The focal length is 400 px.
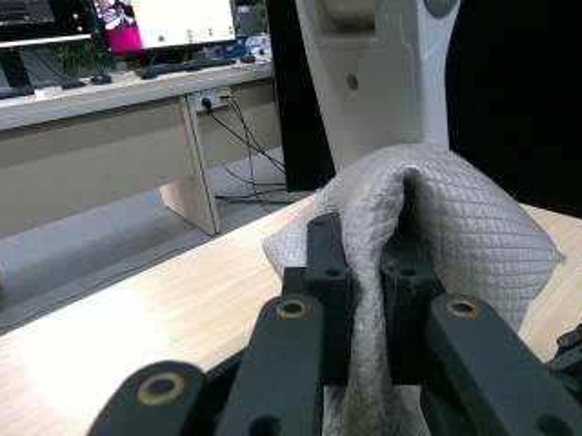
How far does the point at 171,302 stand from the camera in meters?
0.47

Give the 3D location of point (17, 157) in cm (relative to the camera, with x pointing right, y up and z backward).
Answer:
(-92.0, 20.6, -140.1)

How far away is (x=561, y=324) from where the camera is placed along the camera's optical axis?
361mm

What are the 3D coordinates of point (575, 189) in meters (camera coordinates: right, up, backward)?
(0.851, 0.085, -1.109)

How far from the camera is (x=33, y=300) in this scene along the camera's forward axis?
1.70 m

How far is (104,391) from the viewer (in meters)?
0.37

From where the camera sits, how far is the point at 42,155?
1444 millimetres

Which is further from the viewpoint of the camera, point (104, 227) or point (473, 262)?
point (104, 227)

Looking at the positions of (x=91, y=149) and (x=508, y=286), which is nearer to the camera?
(x=508, y=286)

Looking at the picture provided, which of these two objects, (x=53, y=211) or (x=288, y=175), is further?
(x=288, y=175)

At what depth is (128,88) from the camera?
1.53m

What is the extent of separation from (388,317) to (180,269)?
19.00 inches

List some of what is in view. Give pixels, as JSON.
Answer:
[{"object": "grey cloth", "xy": [444, 226]}]

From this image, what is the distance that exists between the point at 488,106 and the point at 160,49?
148.7 centimetres

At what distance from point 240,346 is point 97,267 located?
1.71m

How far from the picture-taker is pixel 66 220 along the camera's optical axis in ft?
7.85

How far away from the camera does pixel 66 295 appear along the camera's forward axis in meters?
1.71

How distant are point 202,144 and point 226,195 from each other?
24.46 inches
